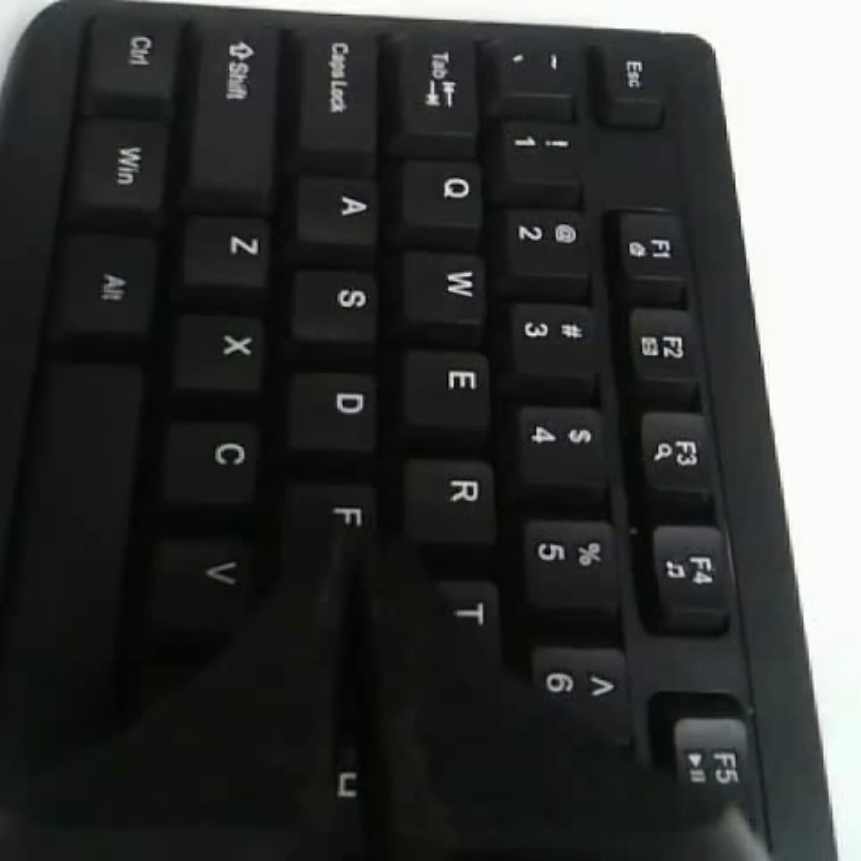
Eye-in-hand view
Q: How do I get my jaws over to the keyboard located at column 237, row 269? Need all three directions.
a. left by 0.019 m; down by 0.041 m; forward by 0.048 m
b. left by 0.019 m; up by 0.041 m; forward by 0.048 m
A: b
